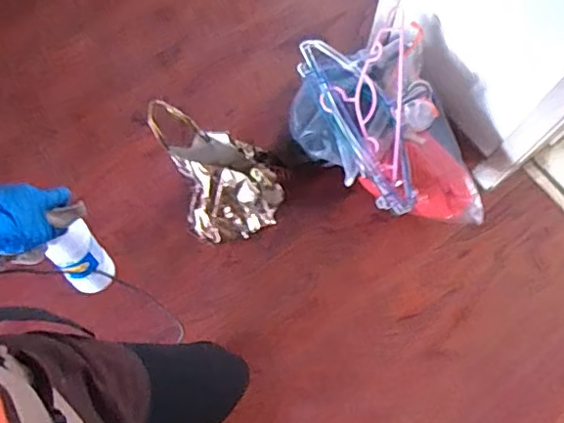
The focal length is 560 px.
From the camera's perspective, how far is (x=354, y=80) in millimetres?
1305

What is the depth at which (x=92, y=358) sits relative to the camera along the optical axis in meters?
0.62

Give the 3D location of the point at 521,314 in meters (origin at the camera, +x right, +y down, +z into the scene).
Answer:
(0.634, 0.272, 1.454)

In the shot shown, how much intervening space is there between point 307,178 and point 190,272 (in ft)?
1.33

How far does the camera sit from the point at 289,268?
1.49 m

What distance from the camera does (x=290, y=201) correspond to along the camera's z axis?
5.006 feet

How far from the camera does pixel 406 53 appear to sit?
128.2 centimetres

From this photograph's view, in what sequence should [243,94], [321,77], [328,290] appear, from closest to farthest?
[321,77], [328,290], [243,94]

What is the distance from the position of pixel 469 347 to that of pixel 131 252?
92.3 centimetres

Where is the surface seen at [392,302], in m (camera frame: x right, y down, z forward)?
(0.293, 0.241, 1.464)

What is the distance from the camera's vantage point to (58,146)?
62.56 inches

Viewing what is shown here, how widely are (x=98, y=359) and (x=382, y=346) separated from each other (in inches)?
37.17

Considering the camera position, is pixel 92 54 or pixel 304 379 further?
pixel 92 54

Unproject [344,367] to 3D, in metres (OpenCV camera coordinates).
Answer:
(0.161, 0.401, 1.420)

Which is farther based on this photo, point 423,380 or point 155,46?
point 155,46

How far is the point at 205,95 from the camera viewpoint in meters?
1.69

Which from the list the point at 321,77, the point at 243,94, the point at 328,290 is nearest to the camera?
the point at 321,77

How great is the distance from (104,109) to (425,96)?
89.5 cm

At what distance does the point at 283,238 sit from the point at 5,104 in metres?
0.92

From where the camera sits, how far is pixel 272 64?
1.68m

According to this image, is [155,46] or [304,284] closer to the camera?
[304,284]

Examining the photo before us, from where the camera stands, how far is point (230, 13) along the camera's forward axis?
5.692 feet

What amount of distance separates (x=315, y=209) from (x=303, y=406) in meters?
0.51
